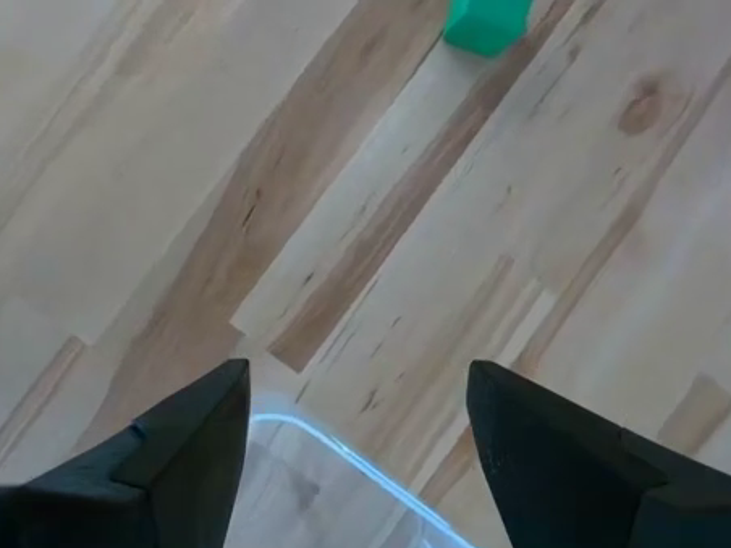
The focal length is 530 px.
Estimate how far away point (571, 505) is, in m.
0.072
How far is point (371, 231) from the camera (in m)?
0.264
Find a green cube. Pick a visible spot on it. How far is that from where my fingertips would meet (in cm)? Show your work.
Where the fingertips would meet: pixel (368, 387), depth ≈ 11.0 cm
Green cube: pixel (484, 29), depth ≈ 24.5 cm
Forward = object depth - fingertip depth = 24.5 - 11.0 = 13.5 cm
Right of the fingertips ≈ 6.7 cm
Down from the fingertips ≈ -14.4 cm
Straight-line distance = √(forward² + right² + down²) = √(13.5² + 6.7² + (-14.4)²) = 20.8 cm
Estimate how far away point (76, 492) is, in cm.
5.4
